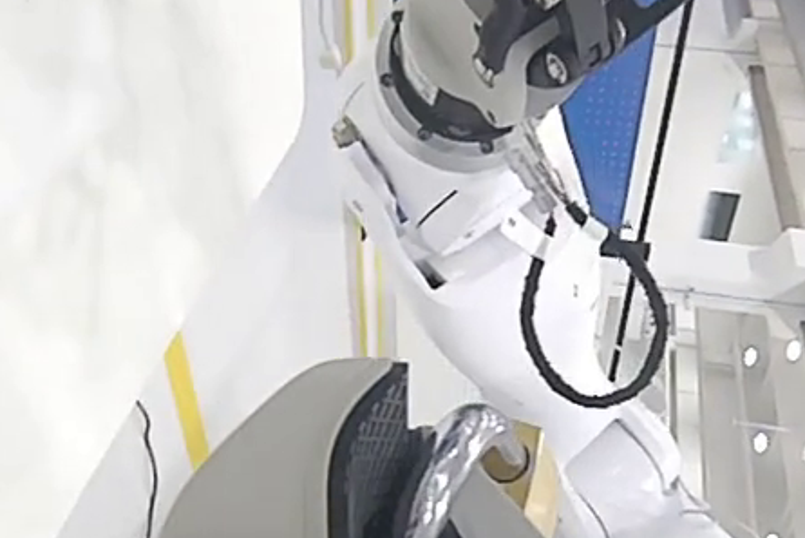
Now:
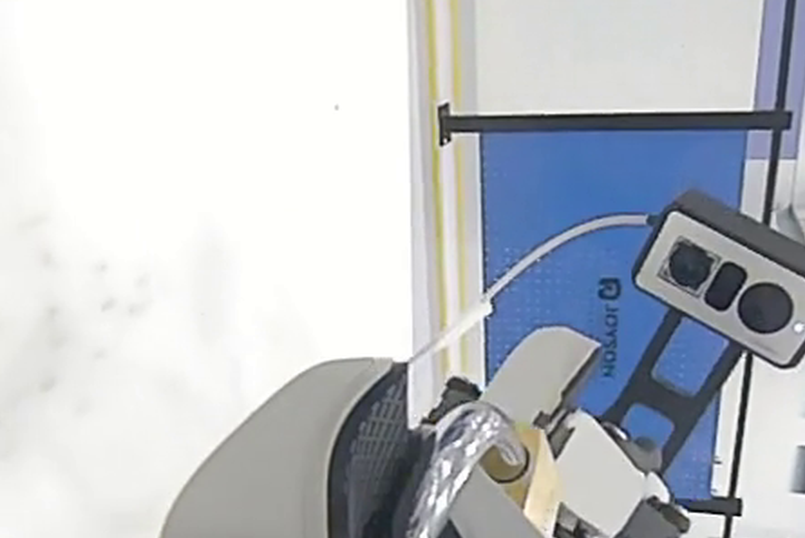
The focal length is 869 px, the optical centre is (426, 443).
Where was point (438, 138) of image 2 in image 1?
out of view
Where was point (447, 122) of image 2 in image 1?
out of view
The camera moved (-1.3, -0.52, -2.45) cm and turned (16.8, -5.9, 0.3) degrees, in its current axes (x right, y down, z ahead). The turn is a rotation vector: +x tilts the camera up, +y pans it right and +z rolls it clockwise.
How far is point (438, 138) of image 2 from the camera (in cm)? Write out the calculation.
Same point in image 1: out of view, so can't triangulate
Estimated depth ≈ 306.5 cm
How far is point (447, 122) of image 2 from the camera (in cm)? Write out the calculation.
Same point in image 1: out of view, so can't triangulate
Estimated depth ≈ 304.0 cm
